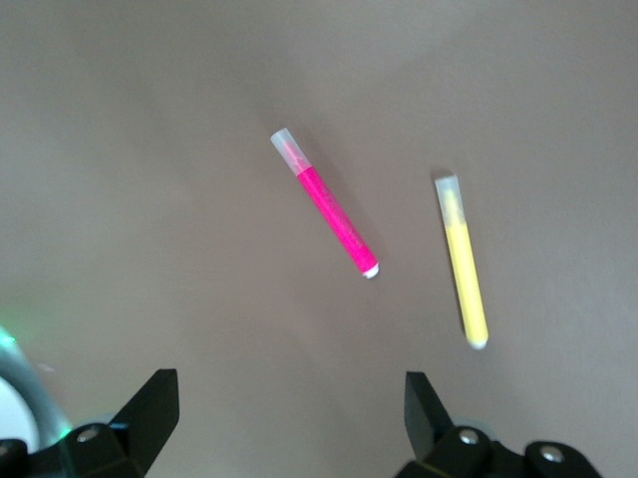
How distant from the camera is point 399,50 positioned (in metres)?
0.265

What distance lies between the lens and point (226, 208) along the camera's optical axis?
32.4 cm

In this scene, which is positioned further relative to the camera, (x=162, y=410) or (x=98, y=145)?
(x=98, y=145)

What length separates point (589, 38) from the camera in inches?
9.37

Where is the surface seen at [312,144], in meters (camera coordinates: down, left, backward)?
(-0.073, 0.007, -0.295)

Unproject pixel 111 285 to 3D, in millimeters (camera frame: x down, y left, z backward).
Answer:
(44, 205, -373)

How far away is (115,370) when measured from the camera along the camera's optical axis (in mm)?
399

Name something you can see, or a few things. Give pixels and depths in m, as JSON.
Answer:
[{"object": "magenta", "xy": [326, 204], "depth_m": 0.298}]

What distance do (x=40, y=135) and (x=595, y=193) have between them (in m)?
0.458

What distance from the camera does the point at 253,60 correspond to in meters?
0.290

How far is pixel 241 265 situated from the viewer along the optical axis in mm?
334

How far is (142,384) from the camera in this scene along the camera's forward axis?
0.396 metres

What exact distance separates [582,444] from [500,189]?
21.4 centimetres

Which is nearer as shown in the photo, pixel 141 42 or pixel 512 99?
pixel 512 99

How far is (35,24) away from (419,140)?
33.6cm

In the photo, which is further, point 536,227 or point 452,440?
point 536,227

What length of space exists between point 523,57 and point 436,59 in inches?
2.17

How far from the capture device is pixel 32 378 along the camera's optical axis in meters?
0.434
